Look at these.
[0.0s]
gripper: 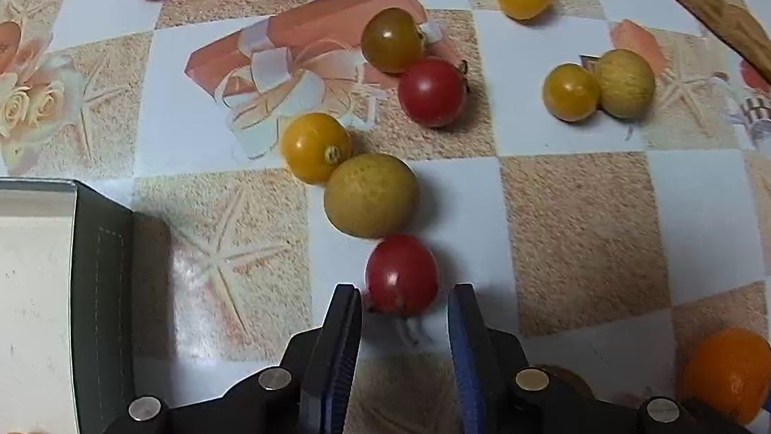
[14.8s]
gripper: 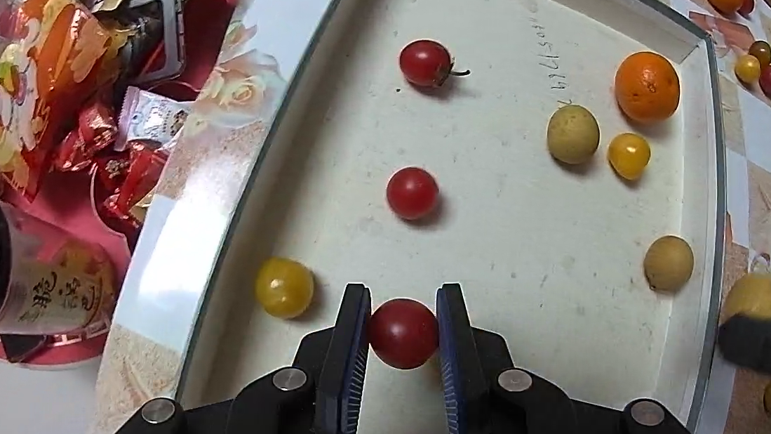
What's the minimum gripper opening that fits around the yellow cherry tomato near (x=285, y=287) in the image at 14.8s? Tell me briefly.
Approximately 0.022 m.
